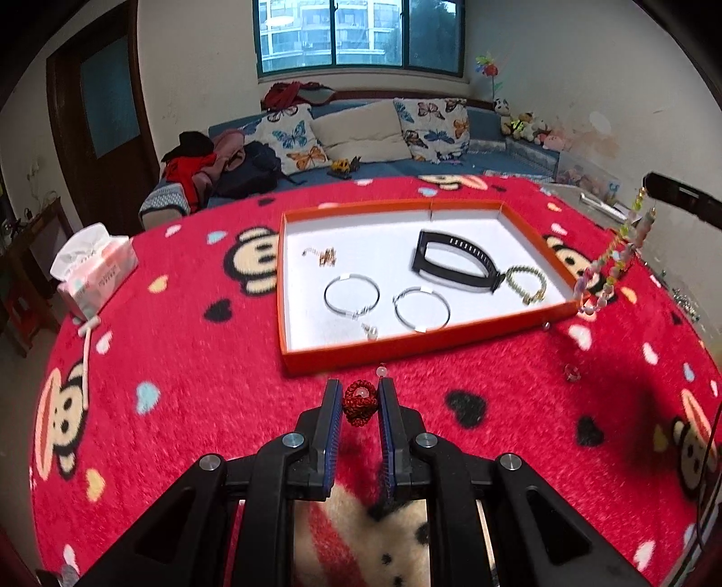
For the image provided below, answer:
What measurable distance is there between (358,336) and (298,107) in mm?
1719

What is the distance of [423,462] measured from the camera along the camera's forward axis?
2.87 inches

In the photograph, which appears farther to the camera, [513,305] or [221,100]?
[221,100]

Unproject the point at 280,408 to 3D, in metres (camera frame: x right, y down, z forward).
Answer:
(-0.057, 0.066, 0.179)

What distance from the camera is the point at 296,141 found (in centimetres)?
137.9

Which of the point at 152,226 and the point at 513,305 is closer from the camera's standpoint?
the point at 513,305

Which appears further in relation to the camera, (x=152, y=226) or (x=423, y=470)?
(x=152, y=226)

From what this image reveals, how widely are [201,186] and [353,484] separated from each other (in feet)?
4.517

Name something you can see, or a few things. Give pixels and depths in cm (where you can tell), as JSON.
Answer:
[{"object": "black band", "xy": [456, 262]}, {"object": "green bead bracelet", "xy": [526, 282]}, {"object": "orange tray", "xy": [406, 345], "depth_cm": 19.4}, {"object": "tissue box", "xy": [95, 271]}, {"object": "red knotted ornament", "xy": [359, 402], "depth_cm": 11.8}, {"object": "colourful bead bracelet", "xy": [609, 266]}]

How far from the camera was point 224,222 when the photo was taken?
362 millimetres

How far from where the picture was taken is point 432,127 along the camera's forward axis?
4.987 feet

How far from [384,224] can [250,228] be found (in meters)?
0.180

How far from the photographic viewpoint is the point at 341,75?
1710 millimetres

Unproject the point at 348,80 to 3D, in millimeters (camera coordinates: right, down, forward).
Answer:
(-114, -2003, 1752)

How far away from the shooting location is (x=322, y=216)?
30.7cm

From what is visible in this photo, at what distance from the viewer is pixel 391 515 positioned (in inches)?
5.15

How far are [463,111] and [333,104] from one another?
94.4 centimetres

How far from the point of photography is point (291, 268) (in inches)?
10.73
